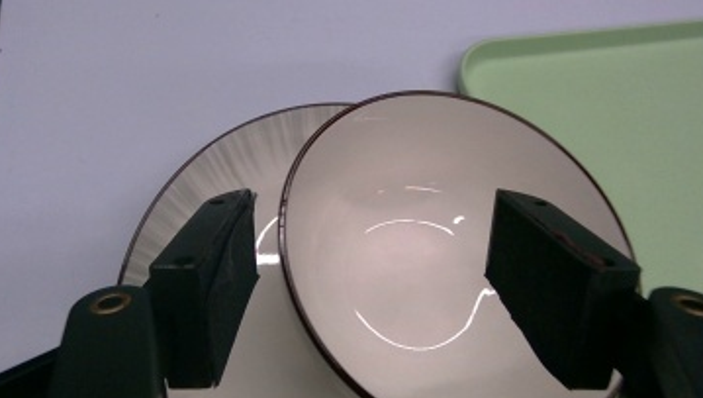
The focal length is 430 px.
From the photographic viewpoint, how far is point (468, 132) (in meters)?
0.170

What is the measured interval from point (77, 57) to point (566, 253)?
0.251 m

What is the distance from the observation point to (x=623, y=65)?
29.4 cm

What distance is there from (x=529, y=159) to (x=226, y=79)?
16.1 cm

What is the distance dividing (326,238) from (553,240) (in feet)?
0.378

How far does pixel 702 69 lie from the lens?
30.6 centimetres

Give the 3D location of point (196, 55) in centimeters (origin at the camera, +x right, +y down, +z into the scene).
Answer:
(-8.8, -8.1, 23.6)

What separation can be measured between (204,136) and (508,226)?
0.167 metres

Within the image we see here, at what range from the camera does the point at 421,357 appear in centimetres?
17.5

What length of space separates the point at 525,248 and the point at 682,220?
21.1cm

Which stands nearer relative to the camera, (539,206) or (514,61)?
(539,206)

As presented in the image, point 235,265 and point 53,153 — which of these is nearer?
point 235,265

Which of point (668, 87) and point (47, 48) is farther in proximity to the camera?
point (668, 87)

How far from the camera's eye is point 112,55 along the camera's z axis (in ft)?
0.741

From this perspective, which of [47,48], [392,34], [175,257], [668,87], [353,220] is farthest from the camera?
[668,87]

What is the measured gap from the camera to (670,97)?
28.7 cm

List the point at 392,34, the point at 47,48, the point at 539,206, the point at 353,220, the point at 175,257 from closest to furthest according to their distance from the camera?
1. the point at 175,257
2. the point at 539,206
3. the point at 353,220
4. the point at 47,48
5. the point at 392,34

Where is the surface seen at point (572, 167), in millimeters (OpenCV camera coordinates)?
(79, -11, 156)

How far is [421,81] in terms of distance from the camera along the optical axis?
0.841ft

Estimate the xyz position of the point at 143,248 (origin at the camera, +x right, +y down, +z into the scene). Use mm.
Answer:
(-85, 20, 169)

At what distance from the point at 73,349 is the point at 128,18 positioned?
9.45 inches

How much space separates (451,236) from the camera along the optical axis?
20.1 centimetres

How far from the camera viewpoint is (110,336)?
0.192 feet
